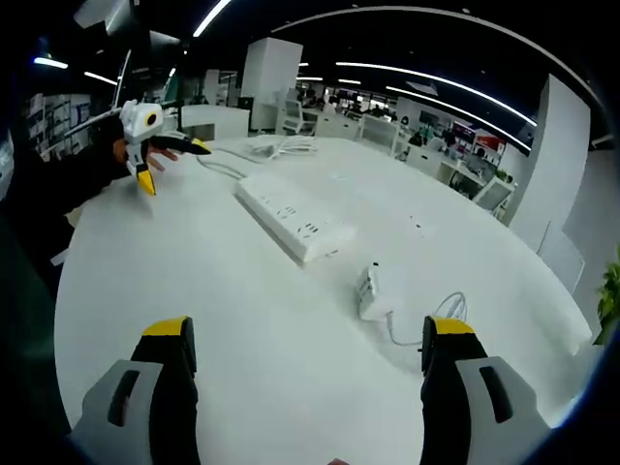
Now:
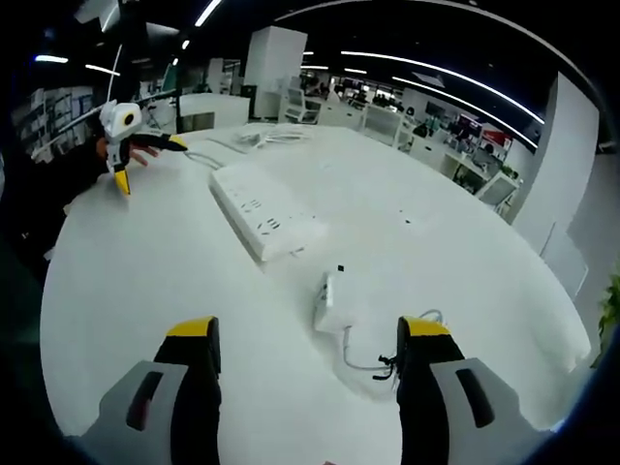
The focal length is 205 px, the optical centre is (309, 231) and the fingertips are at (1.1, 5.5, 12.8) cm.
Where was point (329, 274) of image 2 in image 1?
[369, 269]
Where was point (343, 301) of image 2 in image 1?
[387, 290]
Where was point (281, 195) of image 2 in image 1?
[311, 203]
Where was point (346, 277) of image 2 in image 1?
[385, 271]
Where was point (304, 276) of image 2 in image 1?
[343, 273]
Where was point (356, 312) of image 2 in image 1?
[398, 298]
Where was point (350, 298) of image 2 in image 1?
[393, 287]
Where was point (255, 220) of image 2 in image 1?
[293, 225]
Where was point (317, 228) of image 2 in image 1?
[347, 232]
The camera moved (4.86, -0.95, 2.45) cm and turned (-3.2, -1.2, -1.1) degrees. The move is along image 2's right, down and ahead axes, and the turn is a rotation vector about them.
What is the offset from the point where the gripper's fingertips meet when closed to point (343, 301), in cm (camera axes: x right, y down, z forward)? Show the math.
Match in image 1: (387, 290)
Lens distortion: too large to triangulate
Estimated depth ≈ 15.5 cm
Right of the camera ≈ 2.7 cm
Down from the camera ≈ 5.6 cm
Offset = (right, down, depth) - fingertips = (2.7, 5.6, 15.5) - (1.1, 5.5, 12.8) = (1.6, 0.1, 2.7) cm
Between the fingers? no
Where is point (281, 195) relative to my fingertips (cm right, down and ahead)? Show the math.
Match in image 1: (311, 203)
Lens distortion: small
Corrected for the turn = (311, 203) rotated by (3.2, 1.2, 1.1) degrees = (316, 191)
Parallax in x = 316 - 281 = 35 px
Pixels from centre = 316 - 309 = 7 px
Depth = (focal length * move right - pixels from centre * move ahead) / parallax = (205 * 4.86 - 7 * 2.45) / 35 = (996.3 - 17.15) / 35 = 979.15 / 35 = 28.0 cm
Right of the camera = (x - centre x) * depth / focal length = (281 - 309) * 28.0 / 205 = -3.8 cm
Down from the camera = (y - centre y) * depth / focal length = (195 - 231) * 28.0 / 205 = -4.9 cm
Offset = (right, down, depth) - fingertips = (-3.8, -4.9, 28.0) - (1.1, 5.5, 12.8) = (-4.9, -10.4, 15.2) cm
Between the fingers? no
